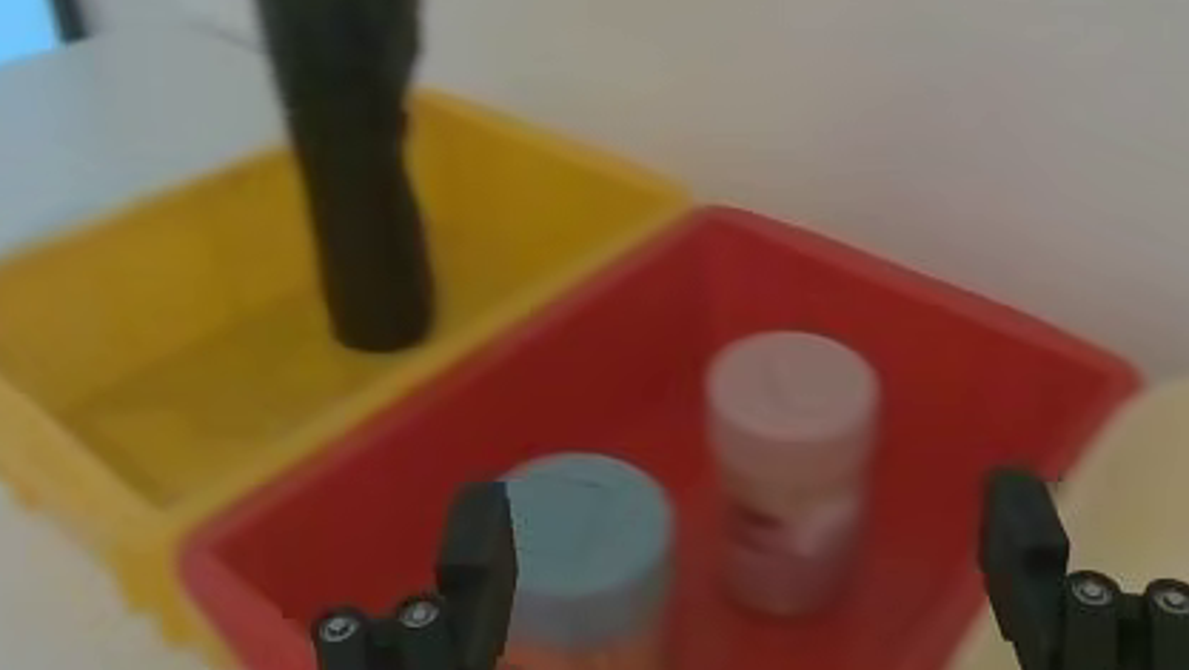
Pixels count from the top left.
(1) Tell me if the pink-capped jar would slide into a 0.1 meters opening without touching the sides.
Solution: yes
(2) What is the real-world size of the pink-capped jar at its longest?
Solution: 0.086 meters, roughly.
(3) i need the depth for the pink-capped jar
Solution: Approximately 0.315 meters.
